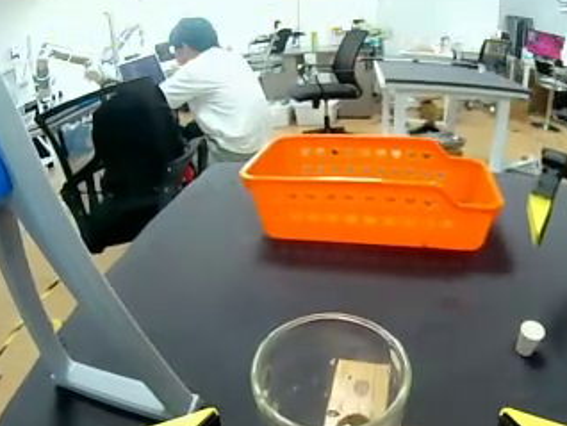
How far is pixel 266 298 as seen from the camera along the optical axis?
0.37 meters

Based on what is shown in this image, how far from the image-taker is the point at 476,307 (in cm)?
31.9

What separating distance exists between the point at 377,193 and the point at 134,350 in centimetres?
27.5

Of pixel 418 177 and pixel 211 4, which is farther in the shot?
pixel 211 4

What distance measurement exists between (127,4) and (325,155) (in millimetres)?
6618

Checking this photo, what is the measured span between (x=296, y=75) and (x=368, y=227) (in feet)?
12.07

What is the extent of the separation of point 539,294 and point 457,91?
4.668ft

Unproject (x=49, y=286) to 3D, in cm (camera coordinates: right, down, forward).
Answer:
(-139.6, 34.9, 188.7)

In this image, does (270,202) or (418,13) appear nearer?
(270,202)

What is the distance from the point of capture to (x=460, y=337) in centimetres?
28.9

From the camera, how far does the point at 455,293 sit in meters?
0.34

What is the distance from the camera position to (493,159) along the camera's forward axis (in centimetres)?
175.5

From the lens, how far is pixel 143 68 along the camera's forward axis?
2011 mm

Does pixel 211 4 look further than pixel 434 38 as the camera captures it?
Yes

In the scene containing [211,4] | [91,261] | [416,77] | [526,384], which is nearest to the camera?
[91,261]

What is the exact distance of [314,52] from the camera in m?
3.83

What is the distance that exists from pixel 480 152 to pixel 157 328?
119.41 inches

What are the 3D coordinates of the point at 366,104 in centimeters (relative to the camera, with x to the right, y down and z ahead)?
(82.9, -116.8, 383.1)

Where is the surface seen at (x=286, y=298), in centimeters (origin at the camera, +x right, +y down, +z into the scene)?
(0.2, 8.4, 36.8)

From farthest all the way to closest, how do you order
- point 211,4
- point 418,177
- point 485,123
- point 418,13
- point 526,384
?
point 211,4, point 418,13, point 485,123, point 418,177, point 526,384

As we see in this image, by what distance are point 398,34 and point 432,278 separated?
195.94 inches

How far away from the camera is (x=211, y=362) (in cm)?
30.7

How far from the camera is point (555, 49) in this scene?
3691 millimetres
